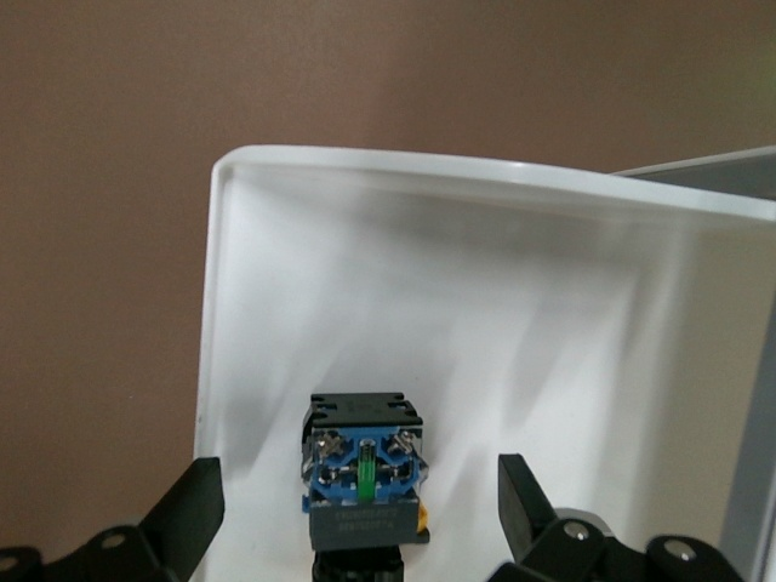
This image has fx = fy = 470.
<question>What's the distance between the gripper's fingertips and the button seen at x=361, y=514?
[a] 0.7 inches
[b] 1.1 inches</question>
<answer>b</answer>
